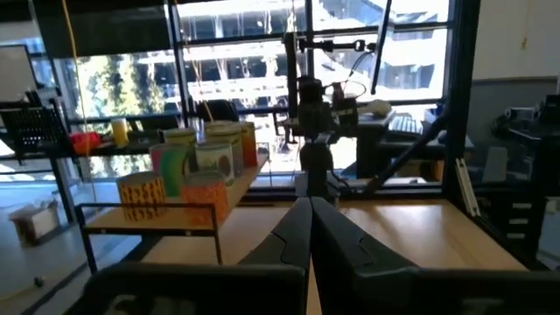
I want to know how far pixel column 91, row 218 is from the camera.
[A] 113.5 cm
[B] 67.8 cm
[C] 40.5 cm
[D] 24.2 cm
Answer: [C] 40.5 cm
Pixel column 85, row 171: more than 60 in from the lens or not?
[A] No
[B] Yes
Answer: [B] Yes
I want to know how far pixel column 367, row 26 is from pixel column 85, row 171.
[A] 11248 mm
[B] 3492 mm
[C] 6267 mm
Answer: [B] 3492 mm
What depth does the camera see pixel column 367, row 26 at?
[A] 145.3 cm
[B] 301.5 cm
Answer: [B] 301.5 cm
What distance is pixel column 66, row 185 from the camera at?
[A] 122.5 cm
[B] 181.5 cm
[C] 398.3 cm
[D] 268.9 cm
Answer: [D] 268.9 cm
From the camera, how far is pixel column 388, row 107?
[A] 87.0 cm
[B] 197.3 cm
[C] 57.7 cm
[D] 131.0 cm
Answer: [D] 131.0 cm
